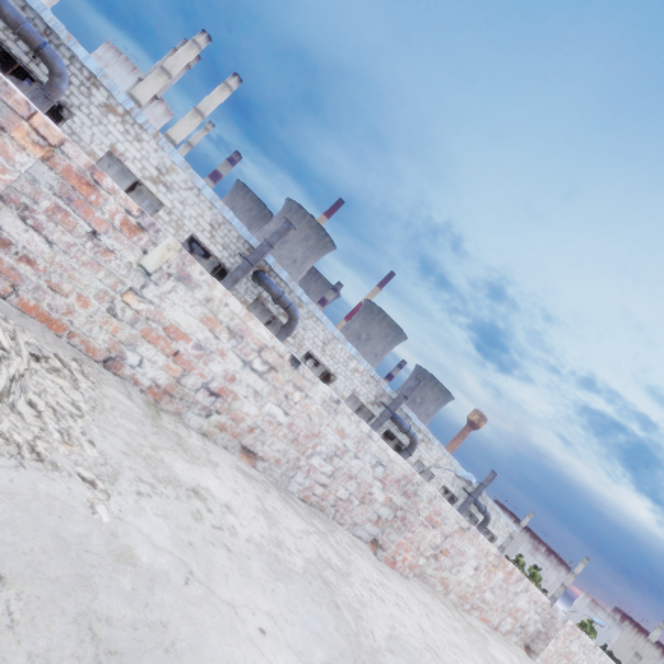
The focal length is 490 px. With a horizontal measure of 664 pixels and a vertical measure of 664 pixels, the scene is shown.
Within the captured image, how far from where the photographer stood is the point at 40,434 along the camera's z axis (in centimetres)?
174

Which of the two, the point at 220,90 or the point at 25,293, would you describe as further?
the point at 220,90

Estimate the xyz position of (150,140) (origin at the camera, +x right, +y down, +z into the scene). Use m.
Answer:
(-7.31, -7.77, 19.88)

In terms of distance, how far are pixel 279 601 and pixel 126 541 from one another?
85 centimetres

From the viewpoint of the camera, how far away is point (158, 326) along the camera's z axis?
114 inches

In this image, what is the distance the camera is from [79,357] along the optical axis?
2.67 metres

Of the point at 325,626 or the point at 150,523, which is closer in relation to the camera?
the point at 150,523

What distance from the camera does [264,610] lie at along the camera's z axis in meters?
2.00

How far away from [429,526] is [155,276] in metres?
3.37

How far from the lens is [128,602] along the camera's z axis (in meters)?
1.41

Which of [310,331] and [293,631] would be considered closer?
[293,631]

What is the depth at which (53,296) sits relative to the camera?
8.46ft

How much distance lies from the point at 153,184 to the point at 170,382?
1972cm

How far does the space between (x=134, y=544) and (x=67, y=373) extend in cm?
104

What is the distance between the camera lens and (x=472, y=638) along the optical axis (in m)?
4.83

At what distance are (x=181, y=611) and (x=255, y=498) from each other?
152 centimetres

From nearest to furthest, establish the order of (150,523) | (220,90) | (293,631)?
(150,523)
(293,631)
(220,90)

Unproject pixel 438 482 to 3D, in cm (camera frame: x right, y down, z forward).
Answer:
(825, 1159, 3705)

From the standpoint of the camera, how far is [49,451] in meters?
1.72

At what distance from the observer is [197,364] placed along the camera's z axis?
309cm

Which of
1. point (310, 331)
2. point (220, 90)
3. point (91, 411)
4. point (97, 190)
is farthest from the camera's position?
point (220, 90)

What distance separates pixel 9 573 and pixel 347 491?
319 centimetres

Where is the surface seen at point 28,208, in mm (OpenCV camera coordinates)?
(-1461, -595, 2388)
